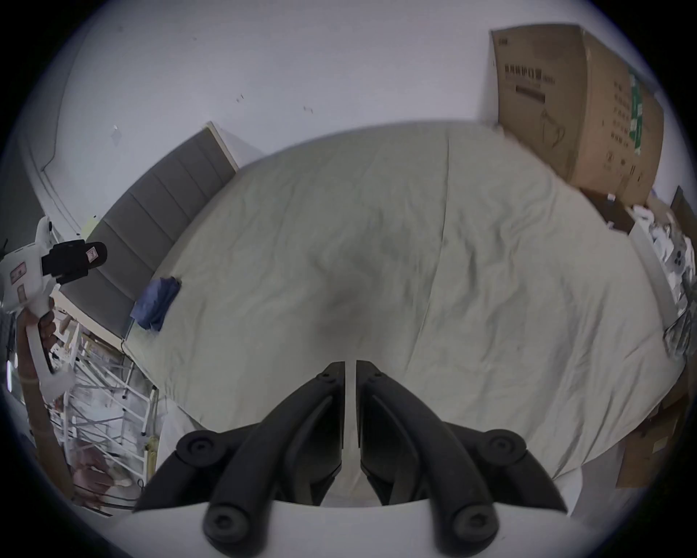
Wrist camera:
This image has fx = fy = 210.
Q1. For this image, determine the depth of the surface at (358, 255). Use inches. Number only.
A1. 13.5

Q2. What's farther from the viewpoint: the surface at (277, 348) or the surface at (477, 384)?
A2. surface at (277, 348)

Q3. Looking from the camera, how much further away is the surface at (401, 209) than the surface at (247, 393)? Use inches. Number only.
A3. 5.2

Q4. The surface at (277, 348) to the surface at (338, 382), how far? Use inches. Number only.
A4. 9.2

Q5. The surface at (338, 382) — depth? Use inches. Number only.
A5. 3.3

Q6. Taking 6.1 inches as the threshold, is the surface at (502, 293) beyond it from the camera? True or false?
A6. True.

